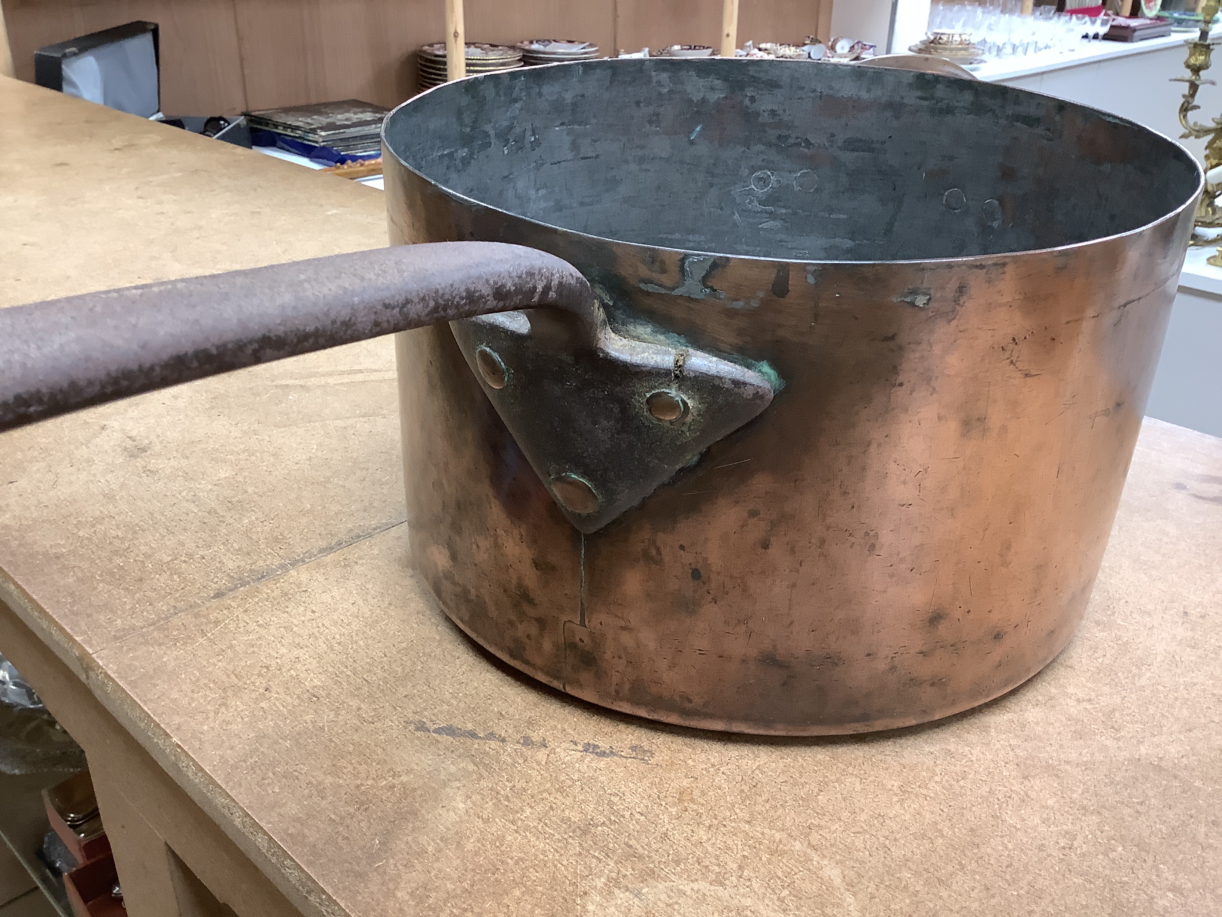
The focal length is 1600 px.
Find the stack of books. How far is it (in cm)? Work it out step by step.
Location: (328, 125)
Opposite edges: (246, 116), (380, 130)
Size in pixels = √((380 − 246)² + (130 − 116)²) = 135 px
Actual size ≈ 19.1 cm
Depth = focal length × actual size / size in pixels = 1600 × 19.1 / 135 = 226.4 cm
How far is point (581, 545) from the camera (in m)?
0.705
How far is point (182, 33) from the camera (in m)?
2.297
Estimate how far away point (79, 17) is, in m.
2.149
